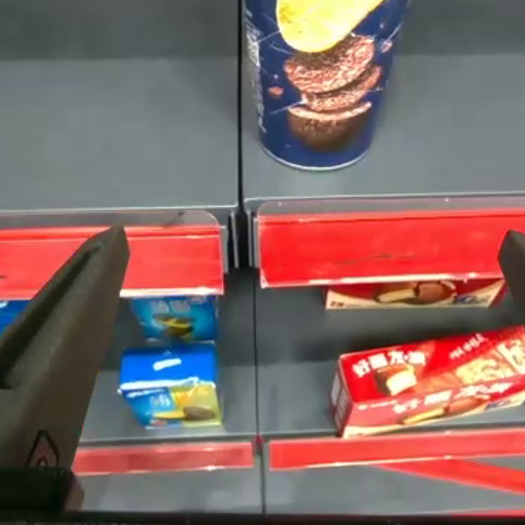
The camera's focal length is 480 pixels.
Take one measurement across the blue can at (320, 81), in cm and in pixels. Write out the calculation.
Actual span ≈ 6.4 cm
Edges: (252, 81), (386, 81)
Apparent span = 386 − 252 = 134 px
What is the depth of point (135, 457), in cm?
56.2
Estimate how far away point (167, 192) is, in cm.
25.5
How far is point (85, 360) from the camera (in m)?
0.096
